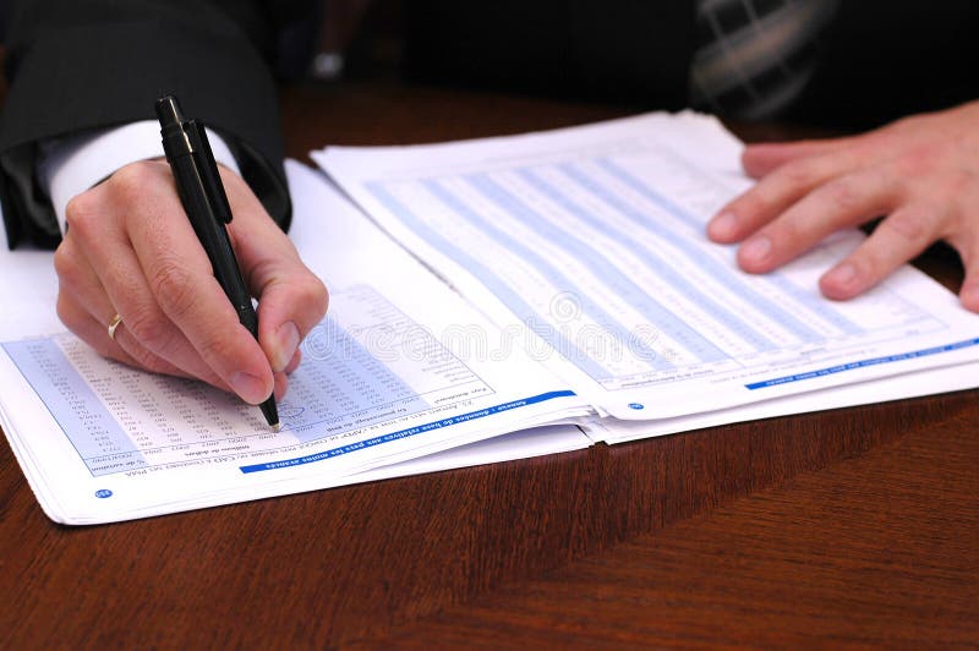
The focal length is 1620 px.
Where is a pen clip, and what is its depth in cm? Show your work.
Pixel: (208, 169)
Edge pixels: (190, 120), (227, 223)
Span in pixels = √((227 − 190)² + (223 − 120)²) = 109 px
Actual span ≈ 4.1 cm
Depth = focal length × actual span ÷ span in pixels = 1620 × 4.1 ÷ 109 = 60.9 cm
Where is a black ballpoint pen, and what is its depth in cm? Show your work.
Pixel: (208, 211)
Edge pixels: (167, 96), (279, 426)
Span in pixels = √((279 − 167)² + (426 − 96)²) = 348 px
Actual span ≈ 13.1 cm
Depth = focal length × actual span ÷ span in pixels = 1620 × 13.1 ÷ 348 = 61.0 cm
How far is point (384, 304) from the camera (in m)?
0.703
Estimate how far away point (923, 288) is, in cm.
75.8
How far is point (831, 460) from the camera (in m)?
0.616
